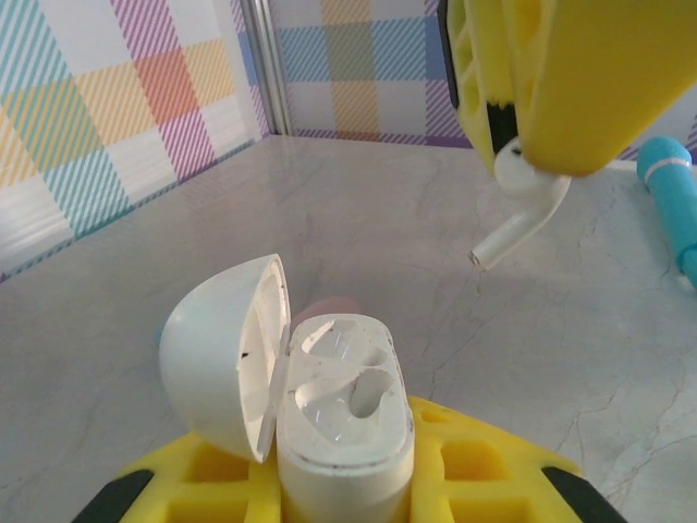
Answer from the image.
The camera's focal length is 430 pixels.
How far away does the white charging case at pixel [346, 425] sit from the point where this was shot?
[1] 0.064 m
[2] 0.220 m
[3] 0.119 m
[1] 0.064 m

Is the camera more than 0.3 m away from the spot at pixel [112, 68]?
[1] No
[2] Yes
[2] Yes

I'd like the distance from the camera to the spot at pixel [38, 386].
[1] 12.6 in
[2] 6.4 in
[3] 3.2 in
[1] 12.6 in

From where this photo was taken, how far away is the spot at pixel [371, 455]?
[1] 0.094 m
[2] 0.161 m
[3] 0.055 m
[3] 0.055 m

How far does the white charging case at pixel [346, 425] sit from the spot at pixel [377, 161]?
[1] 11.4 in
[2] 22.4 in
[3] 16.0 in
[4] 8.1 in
[2] 22.4 in

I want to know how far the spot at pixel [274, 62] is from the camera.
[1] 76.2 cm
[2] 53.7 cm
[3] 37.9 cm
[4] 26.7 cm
[1] 76.2 cm

